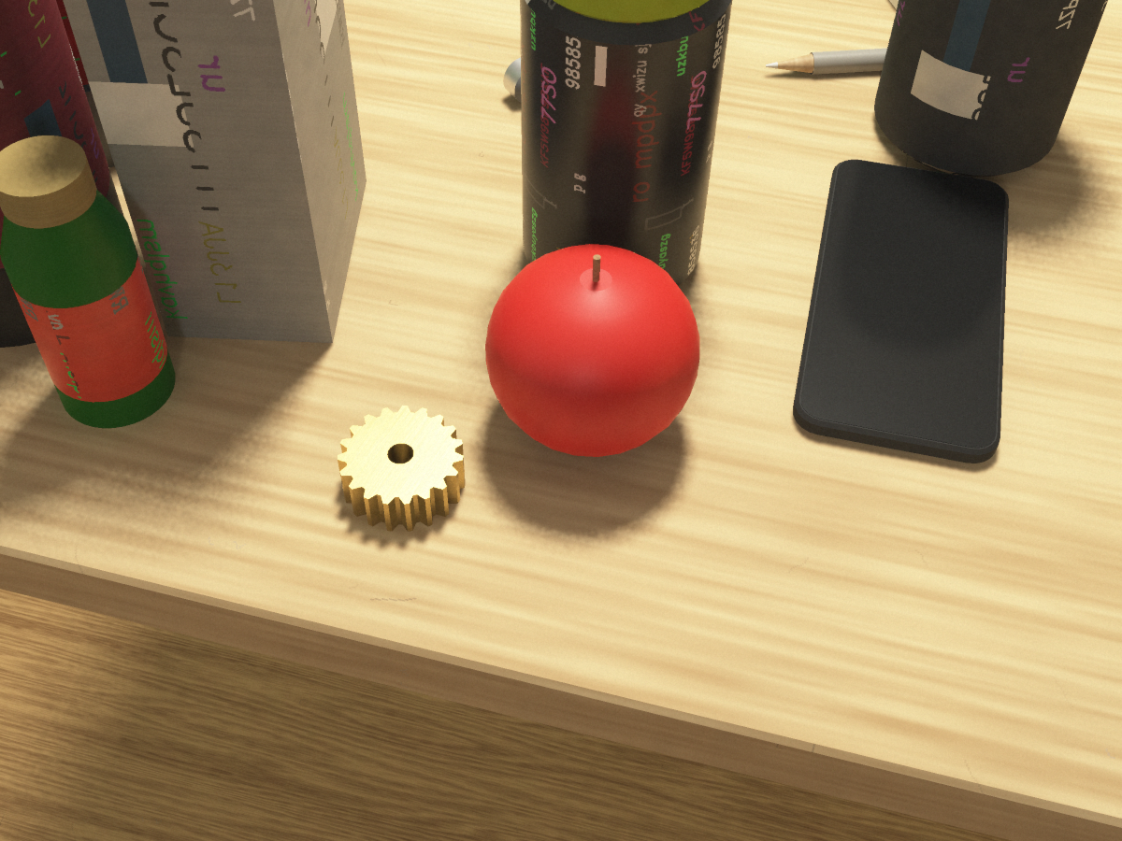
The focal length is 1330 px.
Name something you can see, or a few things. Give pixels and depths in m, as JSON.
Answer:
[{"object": "phone", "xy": [908, 313], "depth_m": 0.520}, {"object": "gear", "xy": [402, 468], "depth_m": 0.458}]

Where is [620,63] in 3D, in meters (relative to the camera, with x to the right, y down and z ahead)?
(0.020, -0.118, 0.437)

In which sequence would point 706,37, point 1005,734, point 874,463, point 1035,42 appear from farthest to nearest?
1. point 1035,42
2. point 874,463
3. point 706,37
4. point 1005,734

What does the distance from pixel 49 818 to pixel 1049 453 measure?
927 millimetres

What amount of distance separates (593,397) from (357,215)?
17.5 cm

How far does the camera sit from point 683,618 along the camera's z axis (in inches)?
17.34

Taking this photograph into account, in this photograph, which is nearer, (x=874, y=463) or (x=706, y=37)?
(x=706, y=37)

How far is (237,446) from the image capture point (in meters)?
0.484

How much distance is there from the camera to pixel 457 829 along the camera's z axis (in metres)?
1.110

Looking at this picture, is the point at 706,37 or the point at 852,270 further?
the point at 852,270

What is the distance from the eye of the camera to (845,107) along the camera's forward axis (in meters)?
0.616

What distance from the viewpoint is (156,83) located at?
0.425 meters

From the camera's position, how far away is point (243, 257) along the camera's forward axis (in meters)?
0.482

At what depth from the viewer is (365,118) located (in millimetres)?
606

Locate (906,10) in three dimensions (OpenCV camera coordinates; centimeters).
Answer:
(14.4, -17.0, 55.3)

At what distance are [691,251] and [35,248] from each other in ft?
0.790

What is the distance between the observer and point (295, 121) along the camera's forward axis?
43.7 centimetres

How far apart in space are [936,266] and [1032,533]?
126 millimetres
